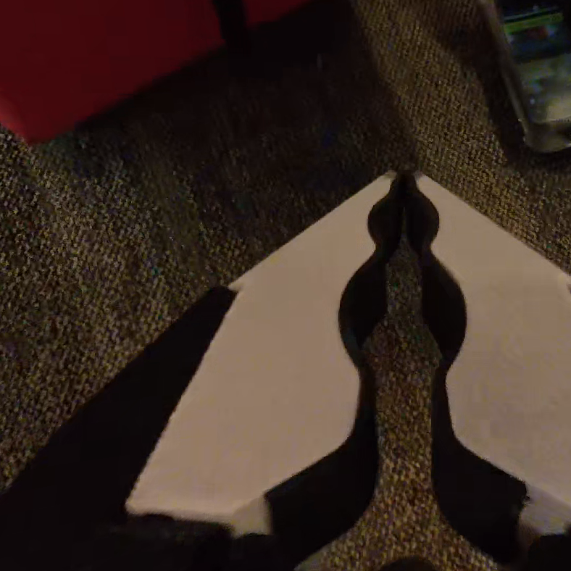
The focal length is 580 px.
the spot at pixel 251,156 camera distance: 60.5 cm
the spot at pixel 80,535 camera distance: 7.0 cm
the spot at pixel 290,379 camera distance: 8.2 cm
